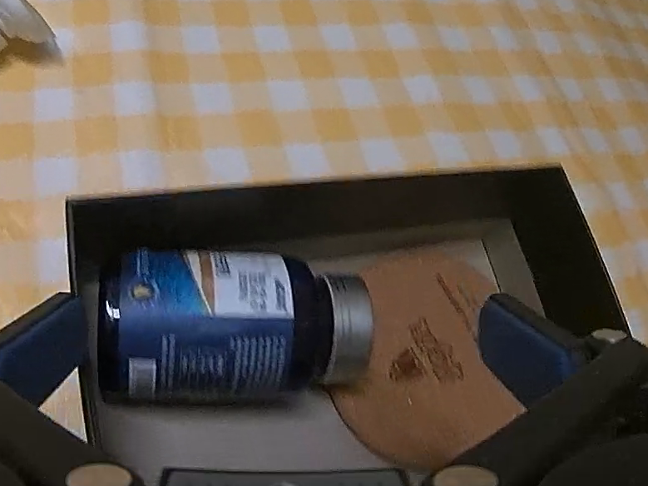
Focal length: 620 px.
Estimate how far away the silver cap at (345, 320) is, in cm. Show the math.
Real span ~ 3.9 cm
Edges: (345, 275), (346, 382)
Apparent span = sqrt((346 - 345)**2 + (382 - 275)**2) = 107 px
Depth = focal length * real span / apparent span = 620 * 3.9 / 107 = 22.6 cm
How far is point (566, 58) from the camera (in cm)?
39.3
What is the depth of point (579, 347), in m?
0.10
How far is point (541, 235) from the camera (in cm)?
25.6
